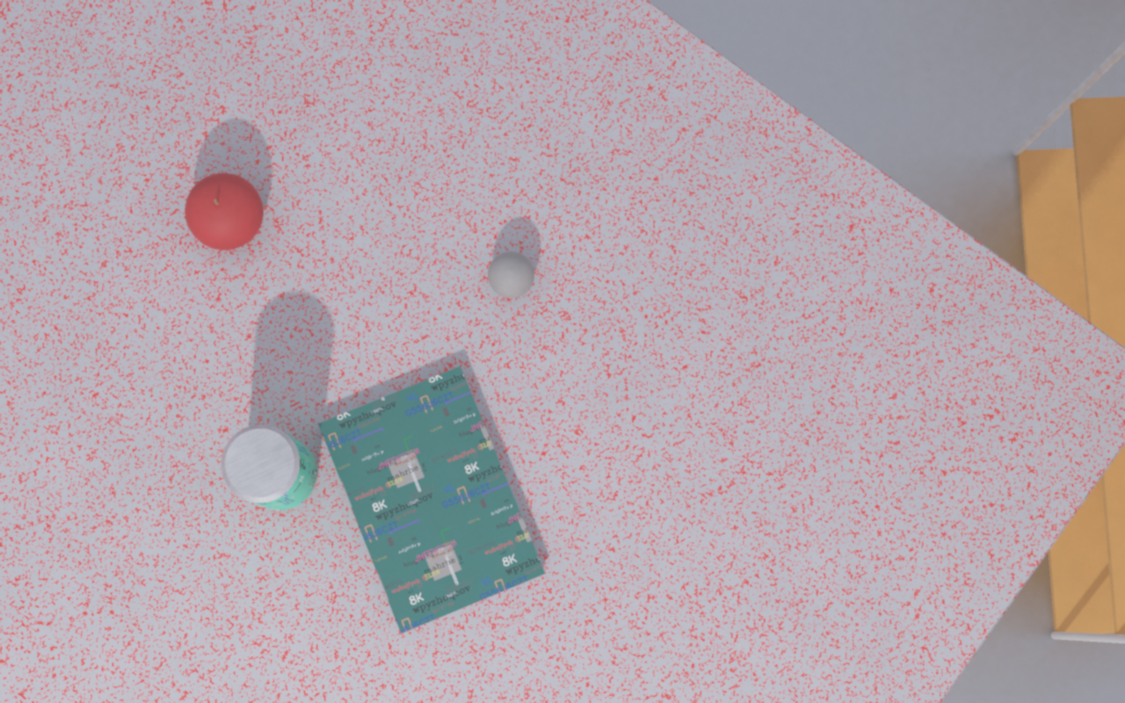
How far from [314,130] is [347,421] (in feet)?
0.912

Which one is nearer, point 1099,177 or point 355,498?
point 355,498

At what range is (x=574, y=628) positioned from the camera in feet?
5.100

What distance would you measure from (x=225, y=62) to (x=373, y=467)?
40.9 cm

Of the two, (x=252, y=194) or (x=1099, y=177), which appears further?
(x=1099, y=177)

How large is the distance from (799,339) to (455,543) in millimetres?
366

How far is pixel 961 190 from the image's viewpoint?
2.582 m

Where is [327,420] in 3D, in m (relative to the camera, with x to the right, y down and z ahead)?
(-0.212, 0.062, 1.563)

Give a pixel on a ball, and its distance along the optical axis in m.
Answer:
(511, 274), 1.558 m

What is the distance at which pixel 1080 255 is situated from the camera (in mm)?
2557

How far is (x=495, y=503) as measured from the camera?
155.4cm

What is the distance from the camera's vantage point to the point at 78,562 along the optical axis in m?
1.559

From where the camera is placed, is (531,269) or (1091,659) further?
(1091,659)

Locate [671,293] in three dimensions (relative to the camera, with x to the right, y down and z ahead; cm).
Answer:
(10.1, -5.3, 160.0)

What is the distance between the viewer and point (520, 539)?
5.083 ft

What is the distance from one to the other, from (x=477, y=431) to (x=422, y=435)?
1.97 inches

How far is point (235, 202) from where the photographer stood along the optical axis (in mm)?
1544

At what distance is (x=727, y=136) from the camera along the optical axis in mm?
1623
